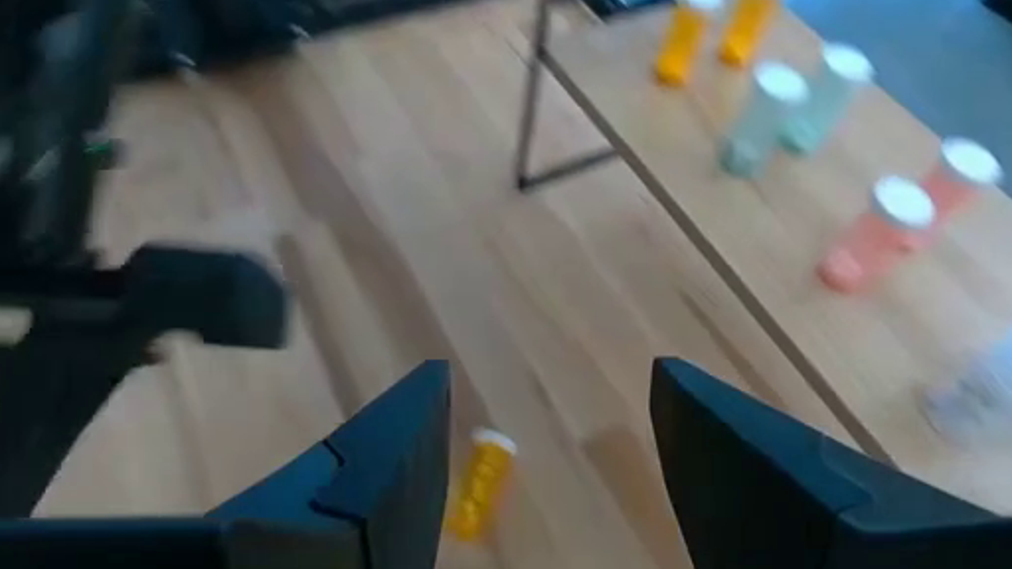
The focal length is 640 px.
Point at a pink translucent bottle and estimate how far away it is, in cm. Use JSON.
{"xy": [868, 251], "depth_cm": 31.4}
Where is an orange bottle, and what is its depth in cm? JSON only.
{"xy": [696, 6], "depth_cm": 37.1}
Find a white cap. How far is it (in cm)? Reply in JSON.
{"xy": [898, 196], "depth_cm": 29.5}
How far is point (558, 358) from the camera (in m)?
0.464
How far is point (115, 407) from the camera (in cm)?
41.5
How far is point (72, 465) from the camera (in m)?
0.393
